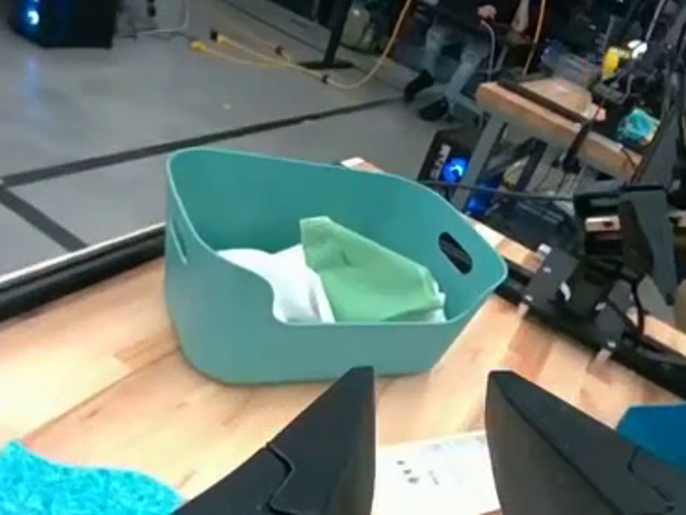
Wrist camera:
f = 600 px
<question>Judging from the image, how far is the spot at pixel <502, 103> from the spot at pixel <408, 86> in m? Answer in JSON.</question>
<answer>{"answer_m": 2.96}</answer>
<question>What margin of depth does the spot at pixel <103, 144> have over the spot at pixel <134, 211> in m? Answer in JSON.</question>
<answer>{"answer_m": 0.36}</answer>
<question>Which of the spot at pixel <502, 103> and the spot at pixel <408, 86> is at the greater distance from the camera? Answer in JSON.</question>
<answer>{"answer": "spot at pixel <408, 86>"}</answer>
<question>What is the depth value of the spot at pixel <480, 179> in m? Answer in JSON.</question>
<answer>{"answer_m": 2.13}</answer>
